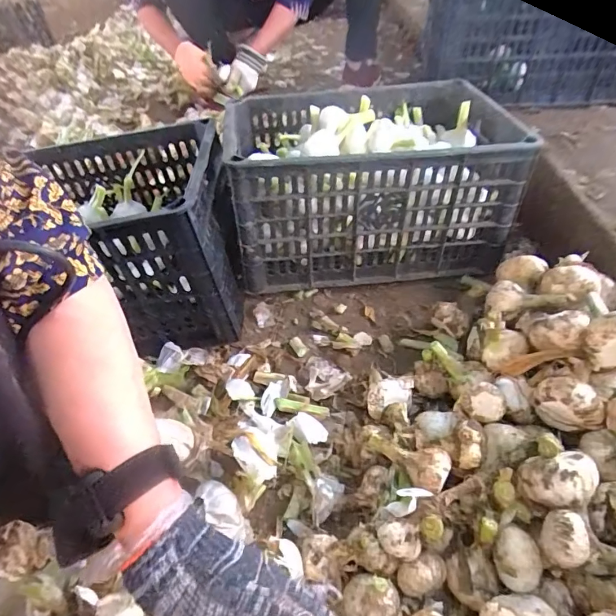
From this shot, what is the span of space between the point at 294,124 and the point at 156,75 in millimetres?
1205

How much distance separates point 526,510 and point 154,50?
80.22 inches

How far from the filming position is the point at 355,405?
1.783 ft

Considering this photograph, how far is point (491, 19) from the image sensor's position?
33.03 inches

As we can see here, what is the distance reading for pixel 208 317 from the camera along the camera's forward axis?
0.580m

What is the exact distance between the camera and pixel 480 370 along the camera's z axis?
511 mm

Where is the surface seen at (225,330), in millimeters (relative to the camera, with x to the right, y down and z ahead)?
(-117, 31, 597)

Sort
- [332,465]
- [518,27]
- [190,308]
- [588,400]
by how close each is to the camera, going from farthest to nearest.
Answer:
1. [518,27]
2. [190,308]
3. [332,465]
4. [588,400]

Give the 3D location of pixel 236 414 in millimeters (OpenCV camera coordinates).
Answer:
(-90, 134, 531)

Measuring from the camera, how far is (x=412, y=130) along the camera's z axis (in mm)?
763

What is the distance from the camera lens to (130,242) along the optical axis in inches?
19.69

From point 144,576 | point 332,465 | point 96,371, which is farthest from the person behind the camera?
point 332,465

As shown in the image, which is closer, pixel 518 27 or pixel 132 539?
pixel 132 539

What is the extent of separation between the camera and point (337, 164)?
1.882 ft

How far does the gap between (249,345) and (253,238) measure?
15.9 centimetres

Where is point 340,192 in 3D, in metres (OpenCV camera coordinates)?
(0.047, -0.166, 0.606)

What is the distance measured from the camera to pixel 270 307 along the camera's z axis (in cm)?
67.9

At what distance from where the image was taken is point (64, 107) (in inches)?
53.81

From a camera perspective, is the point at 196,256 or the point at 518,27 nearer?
the point at 196,256

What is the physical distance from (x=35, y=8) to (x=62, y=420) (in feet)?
8.437

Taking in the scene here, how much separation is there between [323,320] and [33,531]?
425mm

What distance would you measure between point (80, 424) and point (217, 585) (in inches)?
5.08

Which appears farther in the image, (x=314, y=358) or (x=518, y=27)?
(x=518, y=27)
